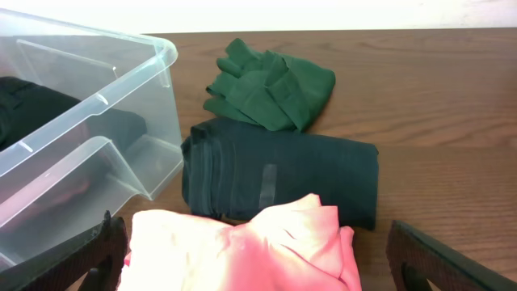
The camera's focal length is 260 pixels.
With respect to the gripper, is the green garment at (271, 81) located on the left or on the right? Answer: My answer: right.
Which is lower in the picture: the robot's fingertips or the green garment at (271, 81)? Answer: In the picture, the robot's fingertips appear lower than the green garment at (271, 81).
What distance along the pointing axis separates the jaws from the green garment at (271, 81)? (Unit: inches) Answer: That'd be 9.2 in.
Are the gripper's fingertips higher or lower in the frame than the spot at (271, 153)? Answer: The gripper's fingertips are lower in the frame.
